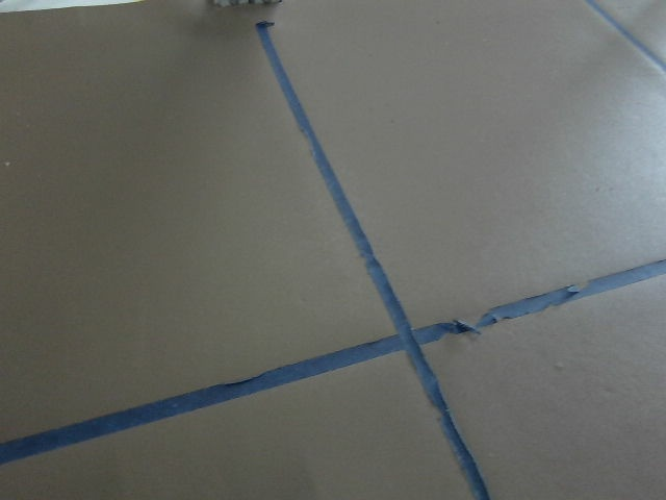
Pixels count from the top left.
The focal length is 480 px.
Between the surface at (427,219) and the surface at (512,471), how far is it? 16.8 cm or so.
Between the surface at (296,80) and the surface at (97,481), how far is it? 33.1 cm or so.
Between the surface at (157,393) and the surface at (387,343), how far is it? 12.9 cm or so.
